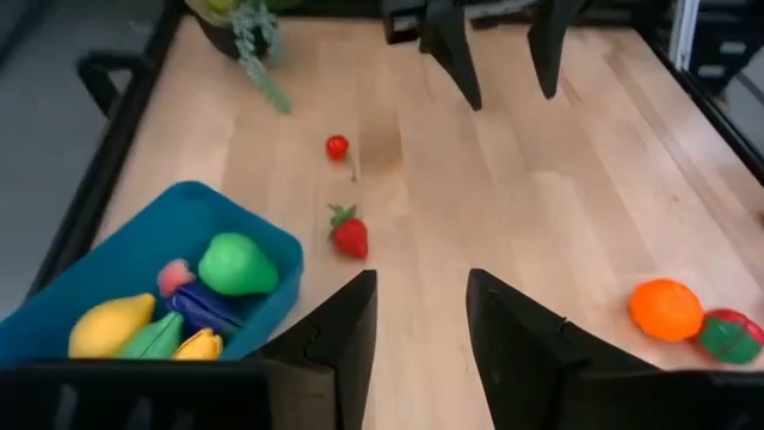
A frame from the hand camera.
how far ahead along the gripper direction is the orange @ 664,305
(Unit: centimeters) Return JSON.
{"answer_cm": 17.2}
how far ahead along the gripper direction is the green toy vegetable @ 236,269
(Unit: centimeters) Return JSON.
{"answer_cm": 16.1}
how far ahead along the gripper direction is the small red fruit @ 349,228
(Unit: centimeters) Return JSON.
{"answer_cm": 21.6}
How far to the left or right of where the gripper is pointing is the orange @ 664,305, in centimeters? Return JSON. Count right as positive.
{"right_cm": 21.5}
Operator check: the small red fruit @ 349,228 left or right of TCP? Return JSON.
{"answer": "left"}
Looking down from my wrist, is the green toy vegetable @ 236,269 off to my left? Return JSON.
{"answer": true}
